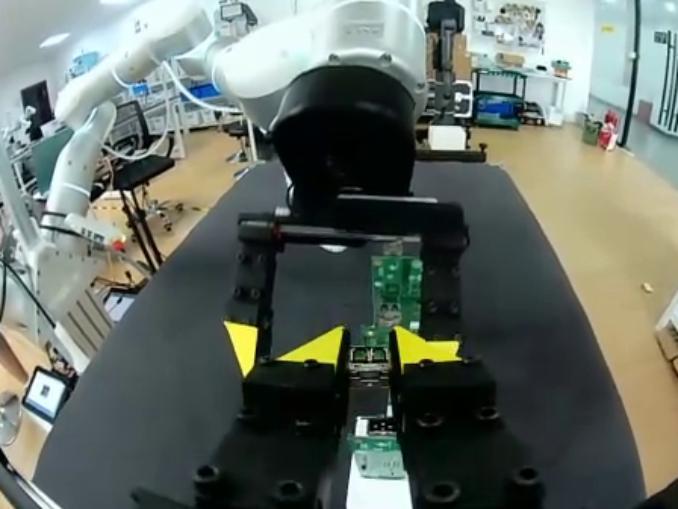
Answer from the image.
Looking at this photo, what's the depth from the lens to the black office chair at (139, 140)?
1.936 m
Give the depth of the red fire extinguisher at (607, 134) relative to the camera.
3.090 m
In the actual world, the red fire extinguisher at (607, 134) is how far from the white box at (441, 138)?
2.382 m
